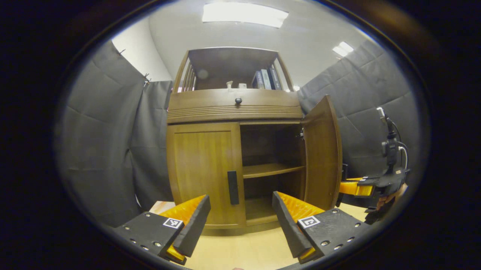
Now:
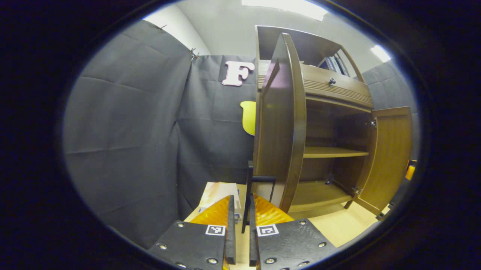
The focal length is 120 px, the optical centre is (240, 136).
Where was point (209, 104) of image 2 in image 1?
[155, 131]
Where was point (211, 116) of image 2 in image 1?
[156, 142]
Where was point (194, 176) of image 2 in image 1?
[150, 195]
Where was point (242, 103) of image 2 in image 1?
hidden
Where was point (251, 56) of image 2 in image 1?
hidden
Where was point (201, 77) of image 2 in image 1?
[149, 105]
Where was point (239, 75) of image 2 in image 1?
hidden
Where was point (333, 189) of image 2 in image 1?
hidden
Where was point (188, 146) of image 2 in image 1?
[141, 171]
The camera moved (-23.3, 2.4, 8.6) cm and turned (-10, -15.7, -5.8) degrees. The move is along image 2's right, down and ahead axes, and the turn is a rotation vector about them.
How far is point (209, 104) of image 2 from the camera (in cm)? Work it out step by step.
In image 1: (155, 131)
Lens distortion: too large to triangulate
Depth by eye: about 98.6 cm
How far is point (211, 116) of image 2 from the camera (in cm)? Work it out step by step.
In image 1: (156, 142)
Lens distortion: too large to triangulate
Depth by eye: about 97.9 cm
